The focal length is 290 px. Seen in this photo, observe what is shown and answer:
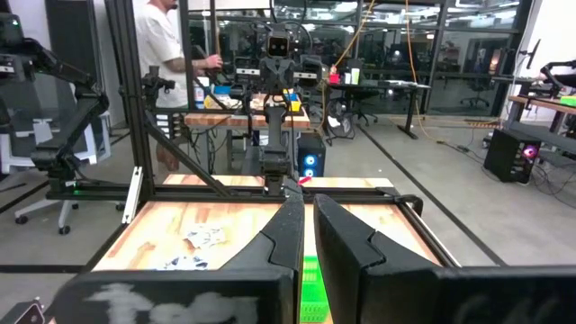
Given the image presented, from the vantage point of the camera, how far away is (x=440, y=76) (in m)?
4.60

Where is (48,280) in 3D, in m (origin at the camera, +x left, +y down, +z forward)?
(1.256, 0.629, 1.527)

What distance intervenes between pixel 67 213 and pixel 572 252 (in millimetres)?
3462

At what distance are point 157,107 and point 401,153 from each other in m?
3.01

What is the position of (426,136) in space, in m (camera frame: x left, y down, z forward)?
(-2.121, -0.375, 4.426)

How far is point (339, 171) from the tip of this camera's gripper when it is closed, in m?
3.08

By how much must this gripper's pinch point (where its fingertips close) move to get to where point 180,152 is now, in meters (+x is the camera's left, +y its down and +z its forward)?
(0.298, -0.041, 0.683)

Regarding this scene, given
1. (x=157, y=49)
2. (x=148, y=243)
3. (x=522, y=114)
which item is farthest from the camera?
(x=522, y=114)

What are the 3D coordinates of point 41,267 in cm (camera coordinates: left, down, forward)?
(135.4, 59.1, 160.4)

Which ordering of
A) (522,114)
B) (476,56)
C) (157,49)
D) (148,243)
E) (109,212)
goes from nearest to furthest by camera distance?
(148,243) < (157,49) < (109,212) < (522,114) < (476,56)

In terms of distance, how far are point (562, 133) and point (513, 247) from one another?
2280 millimetres

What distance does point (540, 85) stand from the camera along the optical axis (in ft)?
11.08

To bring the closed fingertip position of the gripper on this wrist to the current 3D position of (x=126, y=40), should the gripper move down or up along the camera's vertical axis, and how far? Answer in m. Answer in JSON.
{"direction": "up", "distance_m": 0.290}

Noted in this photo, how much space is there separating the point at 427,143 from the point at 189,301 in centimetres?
463.5

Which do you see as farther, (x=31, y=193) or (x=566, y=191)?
(x=566, y=191)

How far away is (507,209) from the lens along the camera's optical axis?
249.9cm

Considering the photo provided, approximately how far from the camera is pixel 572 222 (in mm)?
2328

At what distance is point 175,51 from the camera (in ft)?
6.01

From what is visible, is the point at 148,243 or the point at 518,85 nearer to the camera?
the point at 148,243

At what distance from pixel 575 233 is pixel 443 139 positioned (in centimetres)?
230.4

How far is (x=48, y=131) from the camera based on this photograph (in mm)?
1702

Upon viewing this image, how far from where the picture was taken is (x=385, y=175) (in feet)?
10.02

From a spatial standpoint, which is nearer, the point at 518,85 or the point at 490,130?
the point at 518,85

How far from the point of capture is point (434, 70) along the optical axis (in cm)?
447.6

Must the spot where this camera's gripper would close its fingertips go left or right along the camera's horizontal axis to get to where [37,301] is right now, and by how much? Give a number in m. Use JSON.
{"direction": "left", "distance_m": 0.386}

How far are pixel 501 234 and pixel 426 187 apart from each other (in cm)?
79.1

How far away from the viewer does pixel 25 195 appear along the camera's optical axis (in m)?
2.29
